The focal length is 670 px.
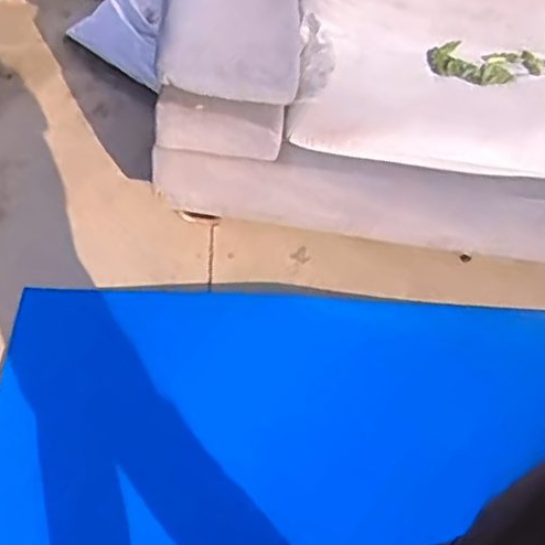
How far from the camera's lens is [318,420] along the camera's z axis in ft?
6.02

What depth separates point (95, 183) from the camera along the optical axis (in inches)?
74.70

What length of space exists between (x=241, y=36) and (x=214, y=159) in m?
0.29

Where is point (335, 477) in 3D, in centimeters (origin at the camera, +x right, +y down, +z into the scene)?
(16.6, 55.5, 181.2)

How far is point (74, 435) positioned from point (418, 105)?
112.4 cm

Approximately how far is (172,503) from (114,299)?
565 millimetres

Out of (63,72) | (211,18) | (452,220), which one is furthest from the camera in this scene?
(63,72)

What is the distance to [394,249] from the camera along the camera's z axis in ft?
5.91

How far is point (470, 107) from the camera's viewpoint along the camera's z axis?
165.3cm

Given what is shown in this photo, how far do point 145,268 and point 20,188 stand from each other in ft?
1.56

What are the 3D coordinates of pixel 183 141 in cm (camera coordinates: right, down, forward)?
(-22.0, -31.6, 162.4)

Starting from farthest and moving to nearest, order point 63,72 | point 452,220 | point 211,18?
1. point 63,72
2. point 452,220
3. point 211,18

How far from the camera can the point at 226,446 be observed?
176.9 centimetres

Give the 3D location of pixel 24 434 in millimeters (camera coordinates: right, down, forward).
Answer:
(-566, 368, 1464)

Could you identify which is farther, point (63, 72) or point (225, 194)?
point (63, 72)

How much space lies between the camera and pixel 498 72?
1.69m

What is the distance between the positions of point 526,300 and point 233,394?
0.82 m

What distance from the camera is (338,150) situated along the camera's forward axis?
64.52 inches

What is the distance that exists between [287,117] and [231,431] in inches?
32.45

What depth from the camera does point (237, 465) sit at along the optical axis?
1.77 metres

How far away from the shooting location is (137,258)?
1.79 metres
